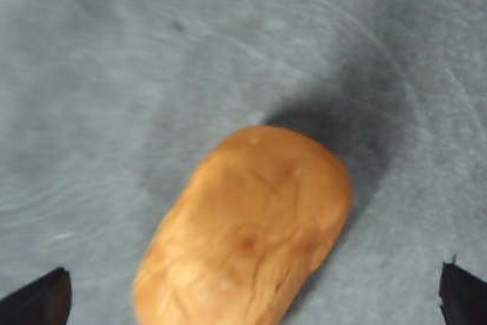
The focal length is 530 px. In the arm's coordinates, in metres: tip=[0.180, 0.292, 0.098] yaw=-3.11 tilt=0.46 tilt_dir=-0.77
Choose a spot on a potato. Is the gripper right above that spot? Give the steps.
Potato: pixel (244, 250)
Going straight down, the gripper lands at: (289, 257)
Gap right in the image ≈ -0.013 m
Gap up in the image ≈ 0.001 m
Image right, in the arm's axes = (cos(yaw), sin(yaw)) = (cos(-3.11), sin(-3.11)) = (-1.000, -0.032)
Image up, in the arm's axes = (-sin(yaw), cos(yaw)) = (0.032, -1.000)
Move = gap right * image right + gap up * image up = -0.013 * (-1.000, -0.032) + 0.001 * (0.032, -1.000) = (0.013, -0.001) m
New position = tip + move = (0.180, 0.292) + (0.013, -0.001) = (0.193, 0.291) m
Distance to move = sqrt(0.013^2 + (-0.001)^2) = 0.013 m
Lined up (within 0.02 m)? 0.013 < 0.02, so yes
